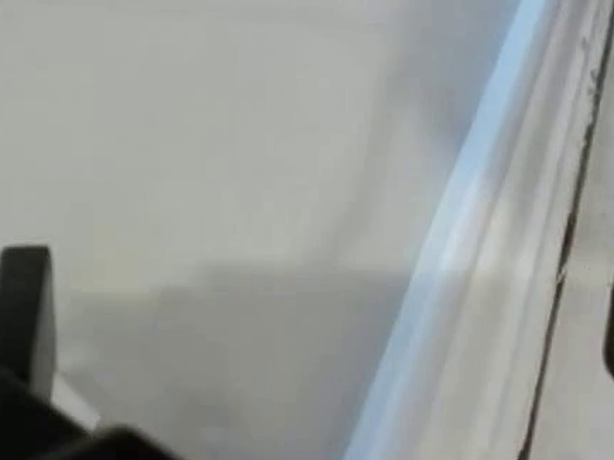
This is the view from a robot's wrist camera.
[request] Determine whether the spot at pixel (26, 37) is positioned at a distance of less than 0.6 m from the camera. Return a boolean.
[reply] True
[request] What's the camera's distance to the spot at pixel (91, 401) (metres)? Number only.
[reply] 0.253
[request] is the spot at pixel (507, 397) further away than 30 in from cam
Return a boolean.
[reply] False
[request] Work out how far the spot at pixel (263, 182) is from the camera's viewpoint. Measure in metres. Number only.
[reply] 0.348
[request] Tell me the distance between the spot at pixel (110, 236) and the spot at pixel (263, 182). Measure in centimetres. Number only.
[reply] 7.6
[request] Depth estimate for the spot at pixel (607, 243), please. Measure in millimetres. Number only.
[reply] 526
